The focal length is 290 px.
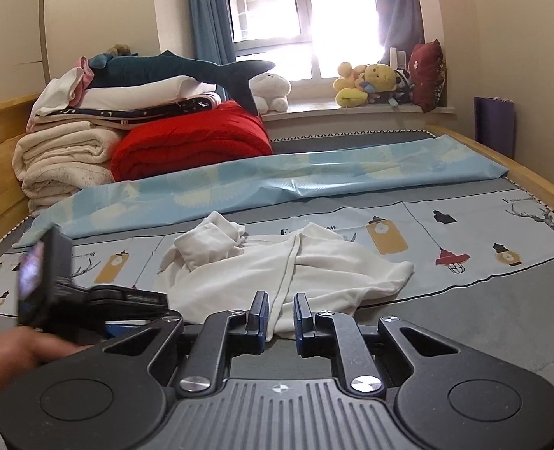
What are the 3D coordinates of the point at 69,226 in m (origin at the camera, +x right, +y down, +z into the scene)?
(-0.716, 0.001, 0.818)

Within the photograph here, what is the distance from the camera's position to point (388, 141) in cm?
122.1

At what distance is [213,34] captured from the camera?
5.357 ft

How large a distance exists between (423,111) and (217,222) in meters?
1.265

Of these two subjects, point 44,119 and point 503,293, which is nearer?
point 503,293

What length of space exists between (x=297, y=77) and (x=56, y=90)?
169.1 cm

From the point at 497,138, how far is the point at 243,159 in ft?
3.742

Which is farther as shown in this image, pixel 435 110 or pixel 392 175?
pixel 435 110

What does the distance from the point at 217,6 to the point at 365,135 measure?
142.8 cm

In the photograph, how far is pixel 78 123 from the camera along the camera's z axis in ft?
2.965

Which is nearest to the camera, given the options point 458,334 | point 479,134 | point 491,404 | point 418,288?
point 491,404

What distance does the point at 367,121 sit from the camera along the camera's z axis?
1.350 metres

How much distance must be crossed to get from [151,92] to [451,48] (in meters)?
1.415

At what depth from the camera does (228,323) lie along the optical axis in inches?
3.51

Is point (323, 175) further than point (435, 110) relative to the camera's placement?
No

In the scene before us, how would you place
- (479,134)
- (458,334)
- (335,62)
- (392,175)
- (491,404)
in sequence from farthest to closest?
1. (335,62)
2. (479,134)
3. (392,175)
4. (458,334)
5. (491,404)

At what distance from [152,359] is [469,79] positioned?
1.687 metres

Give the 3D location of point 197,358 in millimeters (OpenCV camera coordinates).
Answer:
(-20, 34, 66)

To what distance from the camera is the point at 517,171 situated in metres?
0.679

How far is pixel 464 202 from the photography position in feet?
2.112

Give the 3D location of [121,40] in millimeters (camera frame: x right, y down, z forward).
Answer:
(-815, -970, 1139)

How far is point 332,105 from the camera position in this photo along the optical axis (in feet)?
4.683

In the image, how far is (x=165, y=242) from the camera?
0.679 meters
